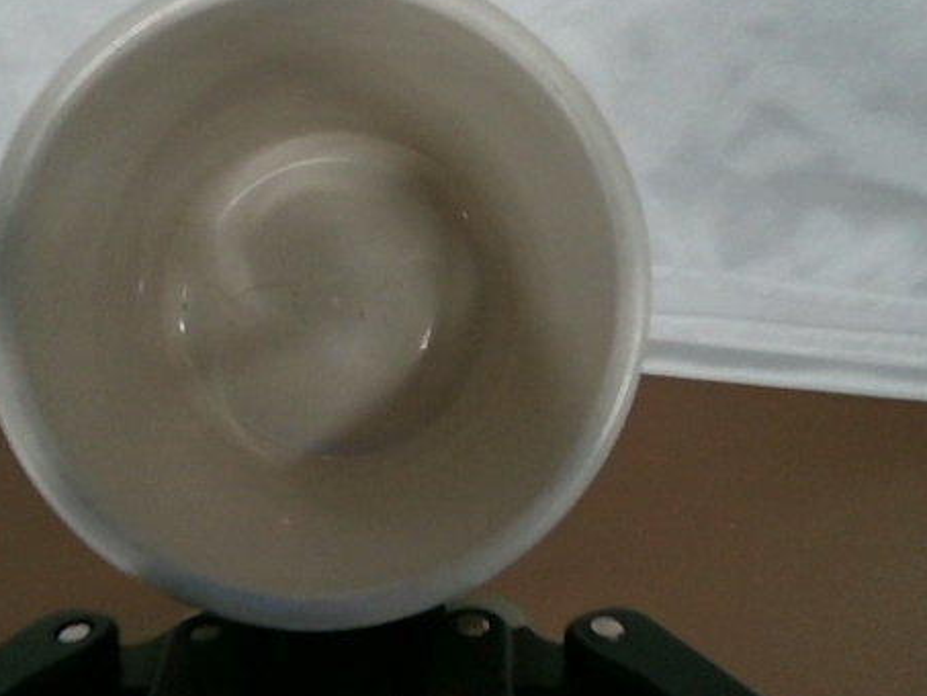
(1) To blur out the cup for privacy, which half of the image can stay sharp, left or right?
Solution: Right.
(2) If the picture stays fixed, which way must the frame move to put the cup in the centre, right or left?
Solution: Left.
